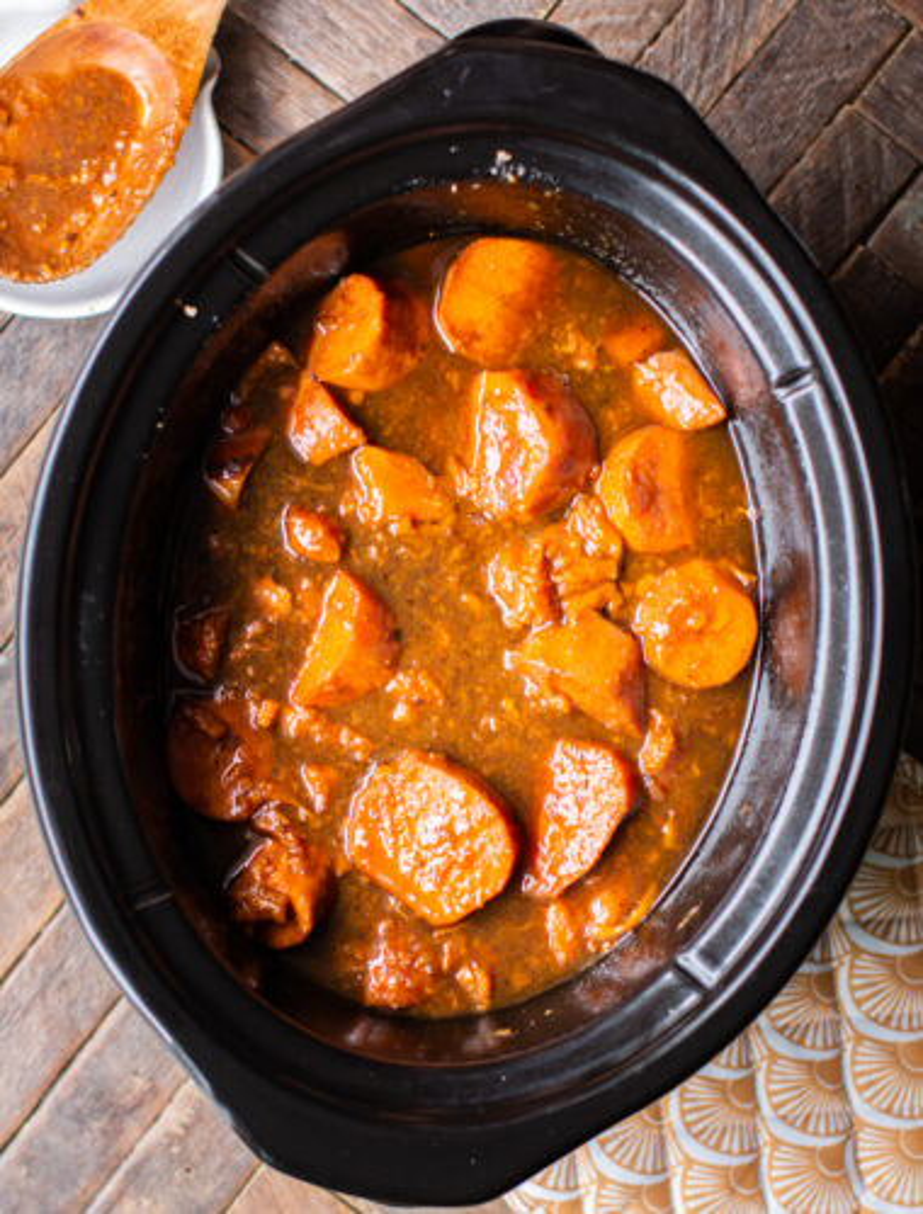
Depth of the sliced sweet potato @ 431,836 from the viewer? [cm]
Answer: ~58cm.
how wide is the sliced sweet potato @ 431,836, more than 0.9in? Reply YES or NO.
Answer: YES.
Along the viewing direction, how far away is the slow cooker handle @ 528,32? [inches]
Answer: ~21in.
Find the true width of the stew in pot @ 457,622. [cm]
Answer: ~19cm.
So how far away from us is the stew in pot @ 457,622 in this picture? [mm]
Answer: ~586mm.
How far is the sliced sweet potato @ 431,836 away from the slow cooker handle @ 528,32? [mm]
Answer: ~251mm.
